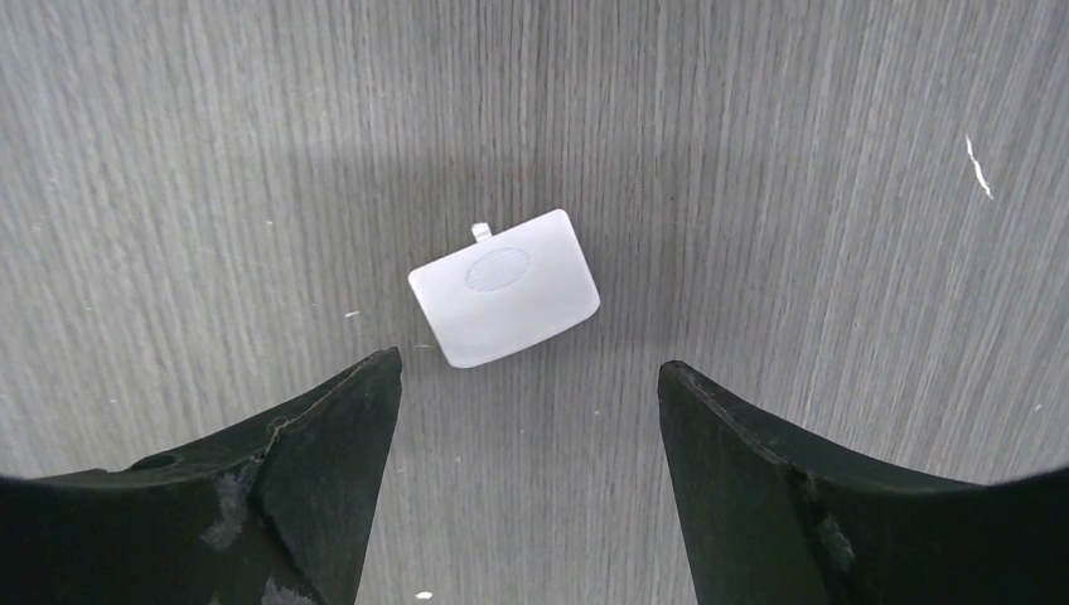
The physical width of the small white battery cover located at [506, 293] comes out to 48 millimeters.
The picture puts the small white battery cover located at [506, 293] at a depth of 156 millimeters.
